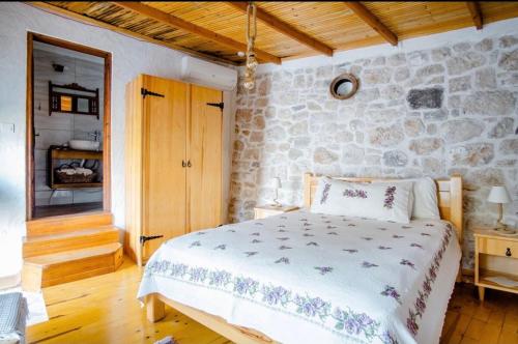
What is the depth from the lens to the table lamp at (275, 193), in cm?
383.2
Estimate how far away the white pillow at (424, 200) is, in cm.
288.1
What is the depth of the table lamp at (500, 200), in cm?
251.8
